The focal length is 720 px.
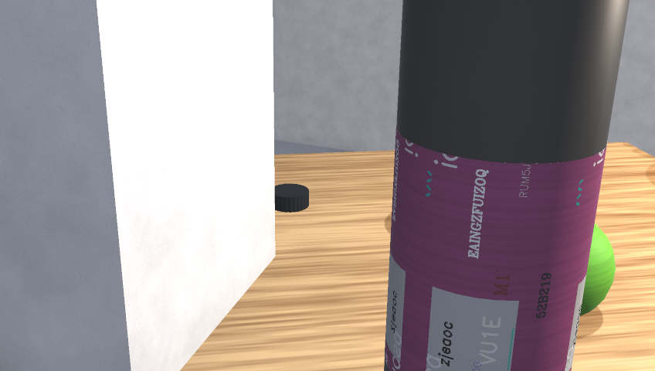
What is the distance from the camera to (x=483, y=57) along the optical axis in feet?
0.85

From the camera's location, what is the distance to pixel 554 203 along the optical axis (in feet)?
0.91

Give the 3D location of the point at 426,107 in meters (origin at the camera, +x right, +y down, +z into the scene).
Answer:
(0.039, -0.030, 0.280)

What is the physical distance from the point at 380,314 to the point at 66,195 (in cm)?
22.0

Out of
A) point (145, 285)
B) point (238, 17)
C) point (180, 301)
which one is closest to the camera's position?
point (145, 285)

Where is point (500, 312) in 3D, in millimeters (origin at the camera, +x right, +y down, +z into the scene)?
(70, 51, 291)

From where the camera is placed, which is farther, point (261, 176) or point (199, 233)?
point (261, 176)

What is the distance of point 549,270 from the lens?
0.29 m

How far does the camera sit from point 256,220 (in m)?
0.49

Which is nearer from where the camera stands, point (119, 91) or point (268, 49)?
point (119, 91)

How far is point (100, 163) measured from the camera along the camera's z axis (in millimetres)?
316

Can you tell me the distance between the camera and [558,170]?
10.70 inches

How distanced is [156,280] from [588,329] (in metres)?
0.27

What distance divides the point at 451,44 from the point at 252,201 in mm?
247

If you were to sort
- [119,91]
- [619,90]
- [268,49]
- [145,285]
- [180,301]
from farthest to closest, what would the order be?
[619,90], [268,49], [180,301], [145,285], [119,91]

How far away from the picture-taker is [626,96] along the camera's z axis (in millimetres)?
2713

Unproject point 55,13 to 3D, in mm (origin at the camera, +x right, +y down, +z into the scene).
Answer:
(-113, -71, 297)

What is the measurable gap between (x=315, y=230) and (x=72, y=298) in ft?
0.88

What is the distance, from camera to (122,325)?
0.34 metres

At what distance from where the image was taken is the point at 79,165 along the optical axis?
0.32 m

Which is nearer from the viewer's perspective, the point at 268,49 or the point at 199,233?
the point at 199,233

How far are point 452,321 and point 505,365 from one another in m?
0.03

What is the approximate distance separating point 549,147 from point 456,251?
0.06 metres
